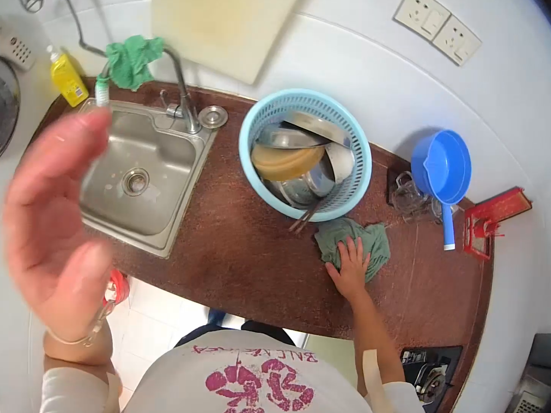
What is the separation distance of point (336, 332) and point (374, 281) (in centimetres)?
17.2

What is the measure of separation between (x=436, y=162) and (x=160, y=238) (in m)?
0.751

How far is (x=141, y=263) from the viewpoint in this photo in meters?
0.496

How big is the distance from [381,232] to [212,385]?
574 millimetres

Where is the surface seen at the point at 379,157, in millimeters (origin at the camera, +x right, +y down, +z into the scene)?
(336, -156, 684)

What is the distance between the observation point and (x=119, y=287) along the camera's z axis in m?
0.934

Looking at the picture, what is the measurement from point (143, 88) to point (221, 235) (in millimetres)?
526

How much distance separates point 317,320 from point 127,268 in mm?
490

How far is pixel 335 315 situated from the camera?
1.792 ft

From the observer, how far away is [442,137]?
1.617 feet

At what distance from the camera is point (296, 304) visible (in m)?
0.540

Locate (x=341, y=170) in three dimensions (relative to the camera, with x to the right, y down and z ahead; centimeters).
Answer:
(14.7, -7.9, 50.0)

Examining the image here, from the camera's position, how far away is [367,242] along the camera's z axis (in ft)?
1.971

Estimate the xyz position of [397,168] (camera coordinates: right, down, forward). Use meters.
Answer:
(0.400, -0.123, 0.680)

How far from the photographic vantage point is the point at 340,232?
58.1cm

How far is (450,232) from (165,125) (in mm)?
816

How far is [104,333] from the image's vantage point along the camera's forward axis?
20.2cm

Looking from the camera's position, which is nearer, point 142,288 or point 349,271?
point 349,271

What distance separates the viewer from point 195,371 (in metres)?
0.196
